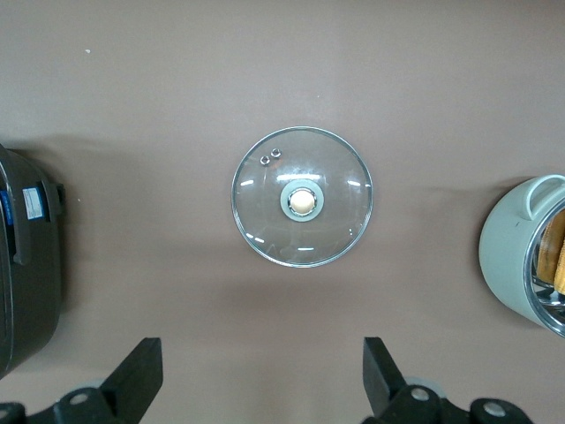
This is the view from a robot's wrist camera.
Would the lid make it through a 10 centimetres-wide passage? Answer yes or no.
no
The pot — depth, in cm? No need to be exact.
51 centimetres
